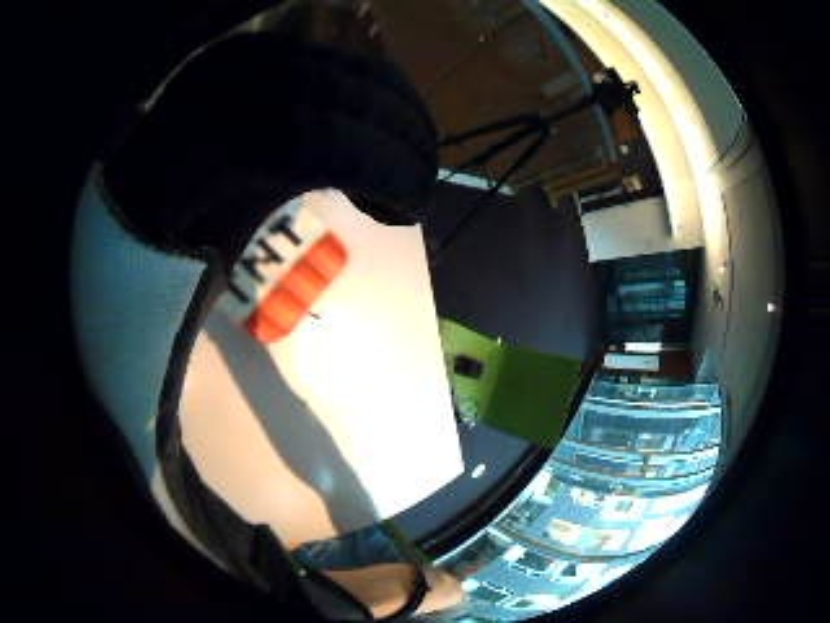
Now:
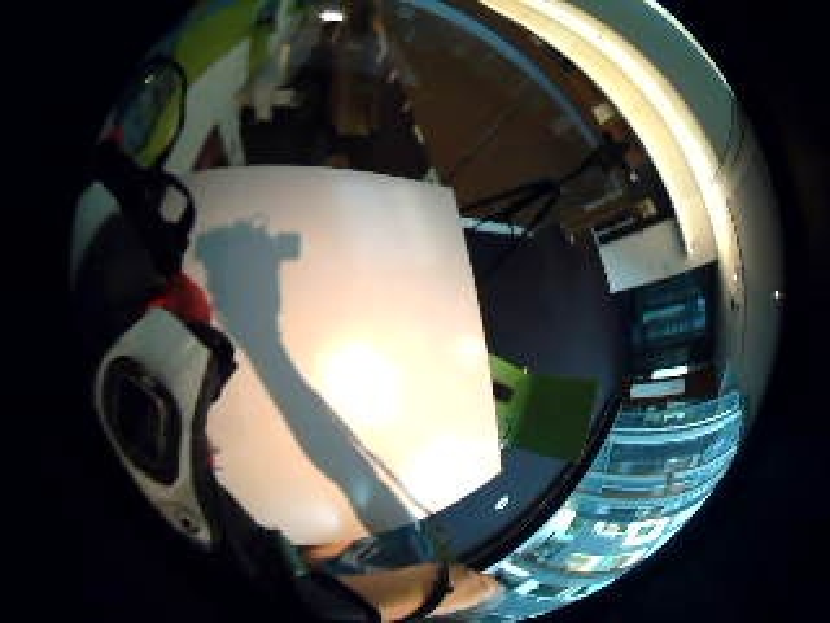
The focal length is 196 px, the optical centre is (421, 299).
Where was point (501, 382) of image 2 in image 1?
[470, 357]
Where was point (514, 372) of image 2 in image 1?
[487, 343]
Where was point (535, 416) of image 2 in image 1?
[507, 393]
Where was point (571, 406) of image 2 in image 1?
[548, 385]
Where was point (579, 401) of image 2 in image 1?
[557, 379]
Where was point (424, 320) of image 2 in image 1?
[331, 290]
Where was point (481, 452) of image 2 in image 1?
[434, 459]
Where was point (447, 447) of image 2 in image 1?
[384, 461]
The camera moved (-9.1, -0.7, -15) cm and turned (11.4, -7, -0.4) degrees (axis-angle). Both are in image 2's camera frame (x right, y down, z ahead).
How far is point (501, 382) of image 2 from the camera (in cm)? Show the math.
Match in image 1: (470, 357)
Lens distortion: too large to triangulate
Depth ≈ 86.0 cm
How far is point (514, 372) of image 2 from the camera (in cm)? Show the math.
Match in image 1: (487, 343)
Lens distortion: too large to triangulate
Depth ≈ 91.1 cm
